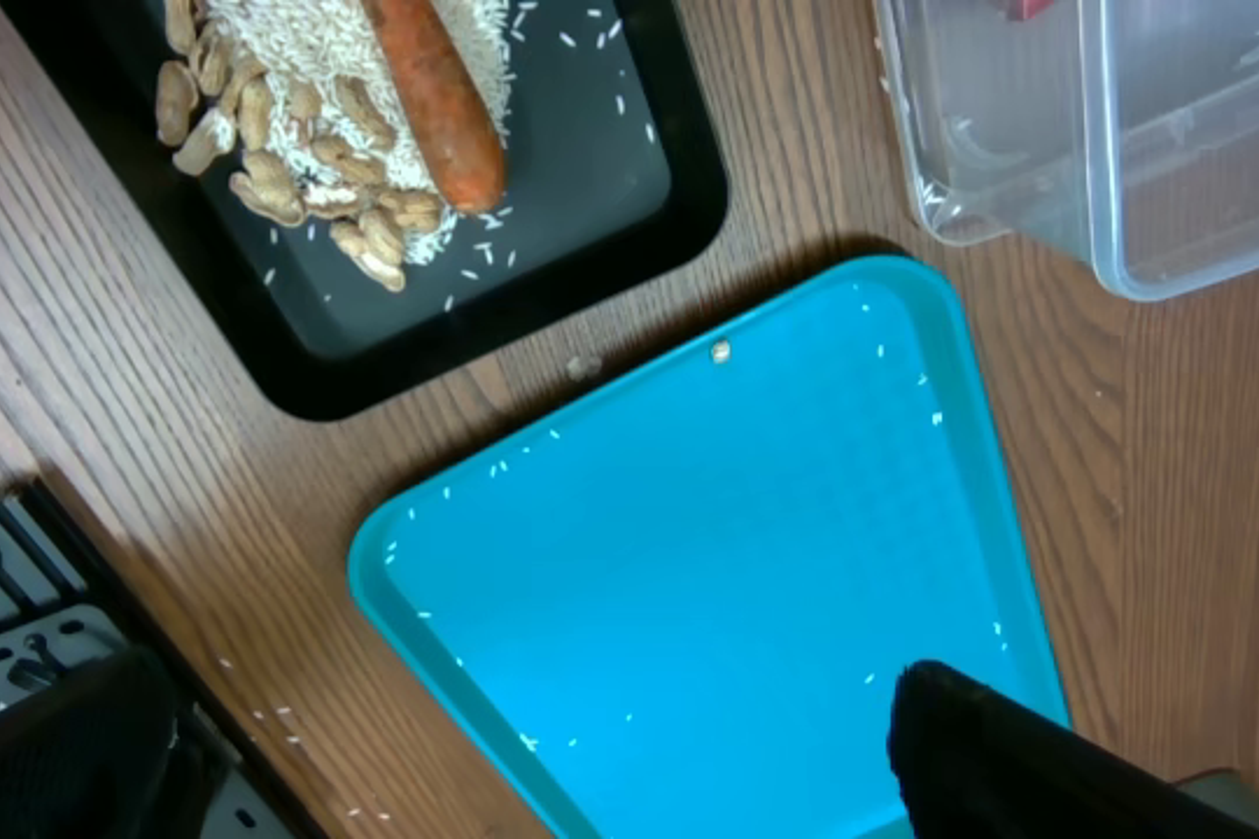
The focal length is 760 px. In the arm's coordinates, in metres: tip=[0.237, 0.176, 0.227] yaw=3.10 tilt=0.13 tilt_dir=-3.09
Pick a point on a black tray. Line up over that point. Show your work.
Black tray: at (616, 199)
Going straight down, the gripper lands at: (455, 258)
Offset right in the picture ~ 0.064 m
Offset up in the picture ~ 0.023 m
Picture right, in the arm's axes = (cos(yaw), sin(yaw)) = (cos(3.10), sin(3.10)) = (-0.999, 0.042)
Picture up, in the arm's axes = (-sin(yaw), cos(yaw)) = (-0.042, -0.999)
Move = offset right * picture right + offset up * picture up = 0.064 * (-0.999, 0.042) + 0.023 * (-0.042, -0.999) = (-0.065, -0.020) m
New position = tip + move = (0.237, 0.176) + (-0.065, -0.020) = (0.172, 0.156) m
Distance to move = sqrt((-0.065)**2 + (-0.020)**2) = 0.068 m
Lined up before moving (within 0.02 m)? 0.068 >= 0.02, so no
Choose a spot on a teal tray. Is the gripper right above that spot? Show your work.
Teal tray: at (658, 590)
Going straight down, the gripper lands at: (455, 258)
Offset right in the picture ~ 0.099 m
Offset up in the picture ~ -0.174 m
Picture right, in the arm's axes = (cos(yaw), sin(yaw)) = (cos(3.10), sin(3.10)) = (-0.999, 0.042)
Picture up, in the arm's axes = (-sin(yaw), cos(yaw)) = (-0.042, -0.999)
Move = offset right * picture right + offset up * picture up = 0.099 * (-0.999, 0.042) + (-0.174) * (-0.042, -0.999) = (-0.092, 0.178) m
New position = tip + move = (0.237, 0.176) + (-0.092, 0.178) = (0.145, 0.354) m
Distance to move = sqrt((-0.092)**2 + 0.178**2) = 0.200 m
Lined up (within 0.02 m)? 0.200 >= 0.02, so no
